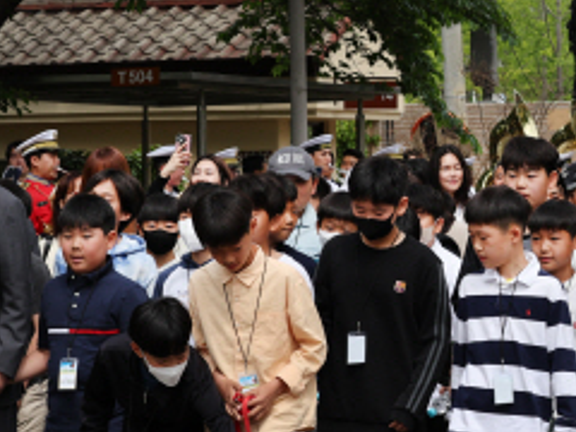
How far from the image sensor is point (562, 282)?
289 inches

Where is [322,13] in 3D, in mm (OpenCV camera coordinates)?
(458, -2654, 21385)

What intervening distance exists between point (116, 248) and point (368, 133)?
27850mm

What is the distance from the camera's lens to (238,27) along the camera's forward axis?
2102cm

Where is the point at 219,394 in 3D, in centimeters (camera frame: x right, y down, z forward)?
(-28, 73, 659)

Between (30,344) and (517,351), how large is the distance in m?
2.28

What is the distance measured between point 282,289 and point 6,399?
58.2 inches

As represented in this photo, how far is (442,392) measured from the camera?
6.89m

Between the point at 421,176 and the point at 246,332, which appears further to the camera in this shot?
the point at 421,176

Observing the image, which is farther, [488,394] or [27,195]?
[27,195]

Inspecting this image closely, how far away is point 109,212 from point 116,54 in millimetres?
17052

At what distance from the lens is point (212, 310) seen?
6.88 m

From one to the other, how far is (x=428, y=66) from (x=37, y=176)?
31.4ft

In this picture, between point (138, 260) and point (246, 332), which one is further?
point (138, 260)

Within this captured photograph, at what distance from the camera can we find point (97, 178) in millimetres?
8601

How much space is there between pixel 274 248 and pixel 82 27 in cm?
1800

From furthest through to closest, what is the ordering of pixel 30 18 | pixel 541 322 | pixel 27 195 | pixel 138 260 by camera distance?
1. pixel 30 18
2. pixel 27 195
3. pixel 138 260
4. pixel 541 322

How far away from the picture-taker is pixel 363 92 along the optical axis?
75.2 ft

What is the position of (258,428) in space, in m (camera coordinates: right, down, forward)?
(-0.13, 0.89, 6.78)

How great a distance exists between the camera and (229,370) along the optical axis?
6820mm

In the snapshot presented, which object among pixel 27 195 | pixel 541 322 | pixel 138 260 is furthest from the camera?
pixel 27 195

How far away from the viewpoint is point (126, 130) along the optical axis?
31278 millimetres

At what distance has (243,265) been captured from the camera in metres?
6.81
